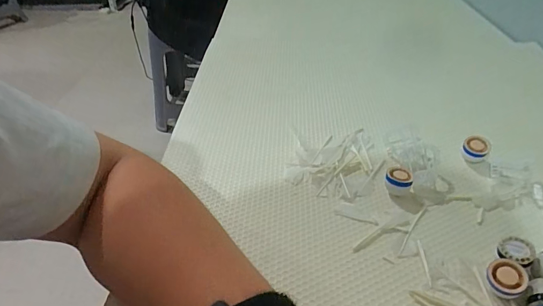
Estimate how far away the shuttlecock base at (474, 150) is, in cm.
40.6
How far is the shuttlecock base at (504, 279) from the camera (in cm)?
28.5
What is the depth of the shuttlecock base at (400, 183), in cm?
36.9
